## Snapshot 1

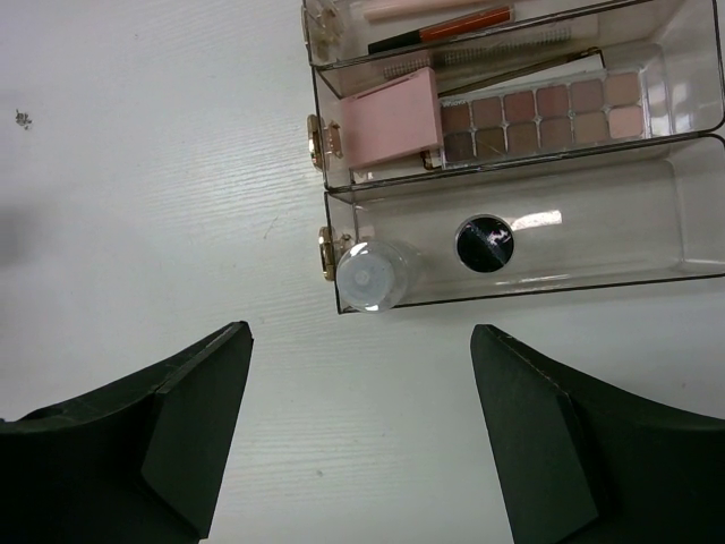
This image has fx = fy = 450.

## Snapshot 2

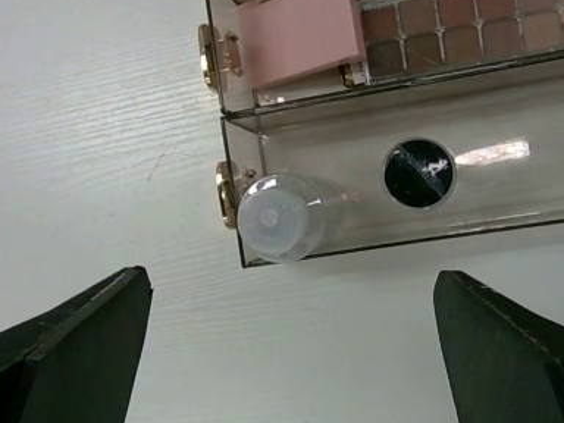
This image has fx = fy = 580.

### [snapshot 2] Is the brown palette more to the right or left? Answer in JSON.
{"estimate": "right"}

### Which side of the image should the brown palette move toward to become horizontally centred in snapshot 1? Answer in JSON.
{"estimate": "left"}

